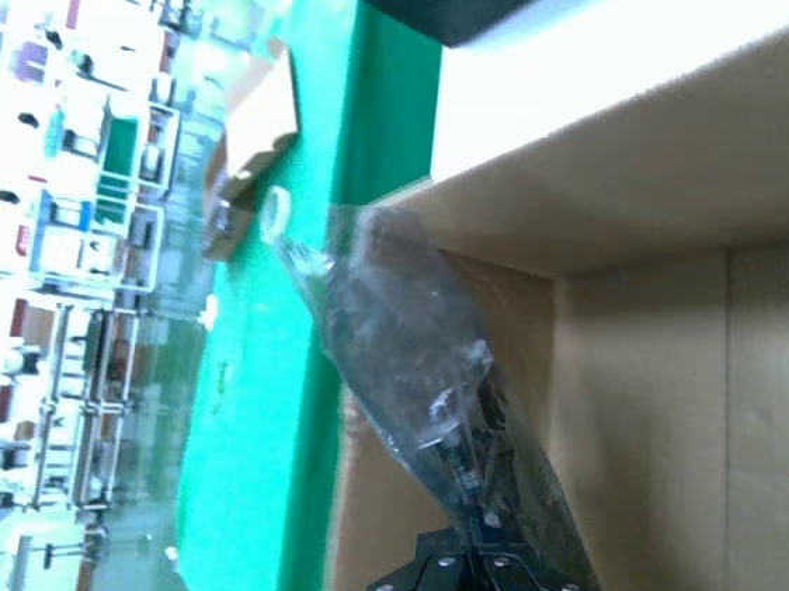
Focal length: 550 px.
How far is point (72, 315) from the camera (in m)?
5.700
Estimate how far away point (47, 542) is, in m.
5.487
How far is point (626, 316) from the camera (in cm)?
34.2
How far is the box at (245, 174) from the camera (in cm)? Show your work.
Physical size ≈ 43.4 cm
Opposite edges: (224, 258), (280, 41)
Apparent size = sqrt((280 - 224)^2 + (258 - 41)^2) = 224 px
Depth = focal length * physical size / apparent size = 550 * 43.4 / 224 = 106.6 cm
